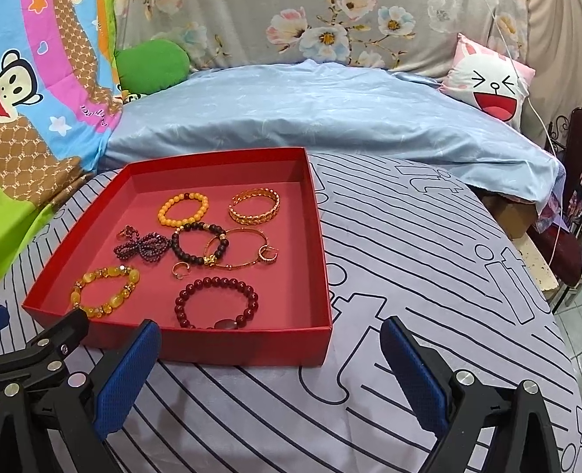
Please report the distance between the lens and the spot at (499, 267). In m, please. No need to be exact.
0.22 m
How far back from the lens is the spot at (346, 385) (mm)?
154 mm
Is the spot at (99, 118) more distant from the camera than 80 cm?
No
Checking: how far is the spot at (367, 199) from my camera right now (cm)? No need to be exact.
31 cm
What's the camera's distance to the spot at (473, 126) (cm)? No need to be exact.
54 cm
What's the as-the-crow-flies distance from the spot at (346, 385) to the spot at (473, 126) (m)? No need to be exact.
0.70 m
